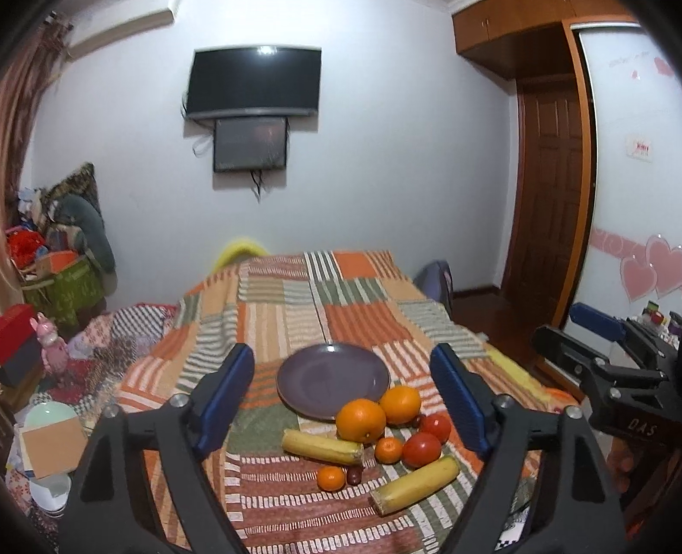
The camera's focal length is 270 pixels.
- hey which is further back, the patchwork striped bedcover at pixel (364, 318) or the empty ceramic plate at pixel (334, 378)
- the patchwork striped bedcover
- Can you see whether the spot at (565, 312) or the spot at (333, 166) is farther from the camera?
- the spot at (333, 166)
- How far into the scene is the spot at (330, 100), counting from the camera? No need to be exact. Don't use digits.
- four feet
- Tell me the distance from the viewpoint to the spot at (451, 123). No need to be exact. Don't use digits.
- five feet
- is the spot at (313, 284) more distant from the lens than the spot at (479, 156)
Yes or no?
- no
